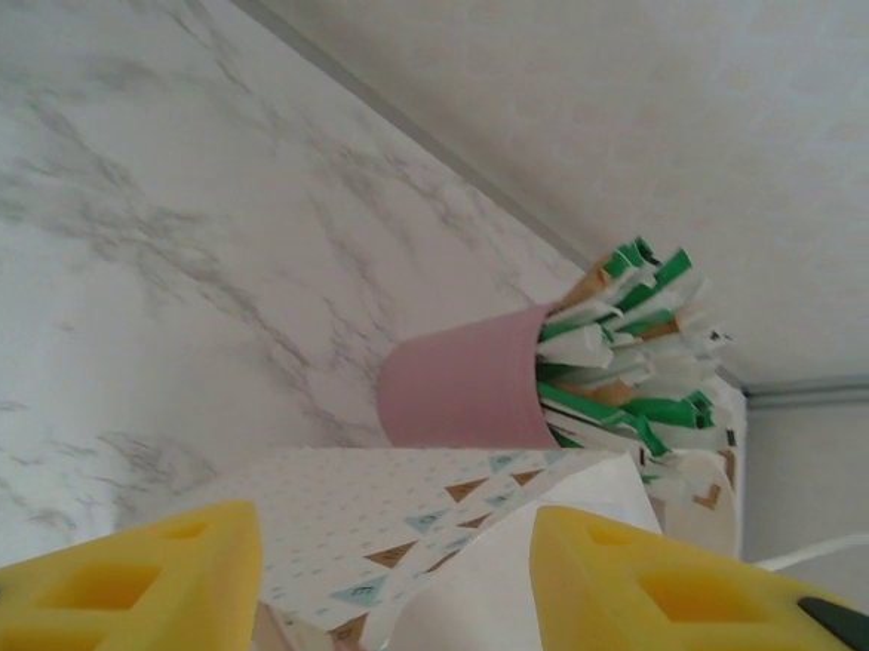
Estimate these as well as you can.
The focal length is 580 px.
[request] does the tool need to go right to center on the pink paper cup located at column 461, row 390
[reply] Yep.
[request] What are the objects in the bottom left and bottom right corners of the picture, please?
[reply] Yellow gripper fingers
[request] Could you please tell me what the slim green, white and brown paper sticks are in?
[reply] In a pink cup
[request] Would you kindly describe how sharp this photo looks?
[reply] The photo is rather soft and slightly blurry, with little fine detail.
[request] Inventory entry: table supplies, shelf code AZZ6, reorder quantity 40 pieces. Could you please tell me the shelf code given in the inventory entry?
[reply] AZZ6
